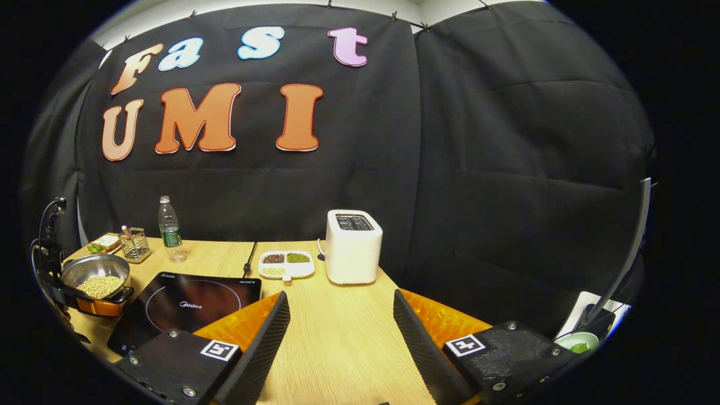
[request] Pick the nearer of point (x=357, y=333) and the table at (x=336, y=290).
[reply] Point (x=357, y=333)
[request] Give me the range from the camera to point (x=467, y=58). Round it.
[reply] 73 centimetres
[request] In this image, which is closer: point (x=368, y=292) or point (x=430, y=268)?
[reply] Point (x=368, y=292)
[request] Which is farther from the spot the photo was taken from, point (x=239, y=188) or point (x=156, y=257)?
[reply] Point (x=239, y=188)
